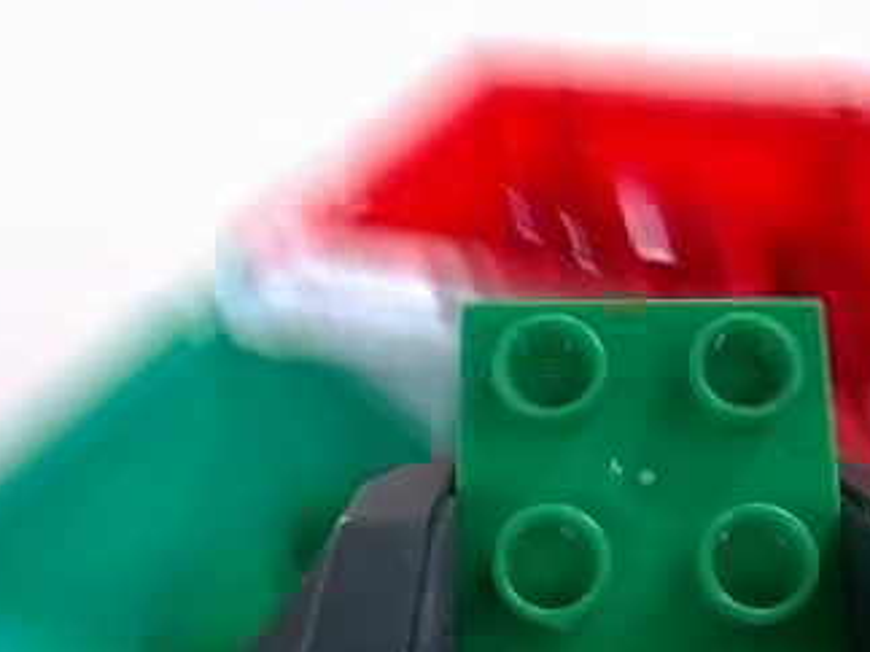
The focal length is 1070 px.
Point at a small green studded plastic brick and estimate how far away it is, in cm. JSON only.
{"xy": [647, 445], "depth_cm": 8.6}
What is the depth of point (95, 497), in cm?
20.6
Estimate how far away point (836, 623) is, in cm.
8.1
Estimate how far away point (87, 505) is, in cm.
20.4
